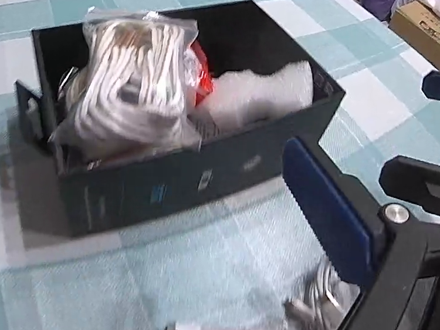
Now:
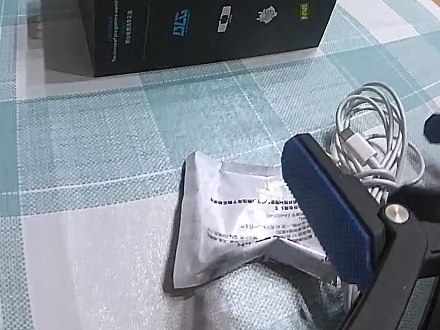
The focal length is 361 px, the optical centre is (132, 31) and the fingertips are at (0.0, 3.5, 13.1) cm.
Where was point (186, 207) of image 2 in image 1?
out of view
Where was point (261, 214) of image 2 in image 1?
out of view
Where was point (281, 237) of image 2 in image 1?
out of view
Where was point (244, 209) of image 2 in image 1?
out of view
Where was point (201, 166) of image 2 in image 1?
out of view
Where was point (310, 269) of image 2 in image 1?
out of view
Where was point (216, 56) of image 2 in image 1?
[197, 201]
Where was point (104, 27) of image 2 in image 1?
[76, 211]
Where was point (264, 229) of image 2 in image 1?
out of view
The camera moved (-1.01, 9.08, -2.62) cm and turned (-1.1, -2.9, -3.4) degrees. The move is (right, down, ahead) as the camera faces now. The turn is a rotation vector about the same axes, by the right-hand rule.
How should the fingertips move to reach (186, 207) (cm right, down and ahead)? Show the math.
Same point in image 1: out of view, so can't triangulate
Depth: about 14.4 cm
Right of the camera: about 2.4 cm
Down from the camera: about 7.7 cm
Offset = (right, down, depth) - fingertips = (2.4, 7.7, 14.4) - (0.0, 3.5, 13.1) = (2.4, 4.2, 1.3) cm
Is that point where the fingertips would close? no
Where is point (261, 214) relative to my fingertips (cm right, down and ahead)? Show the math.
Same point in image 1: out of view, so can't triangulate
Depth: about 14.2 cm
Right of the camera: about 5.9 cm
Down from the camera: about 8.3 cm
Offset = (right, down, depth) - fingertips = (5.9, 8.3, 14.2) - (0.0, 3.5, 13.1) = (5.9, 4.8, 1.1) cm
Is that point where the fingertips would close? no
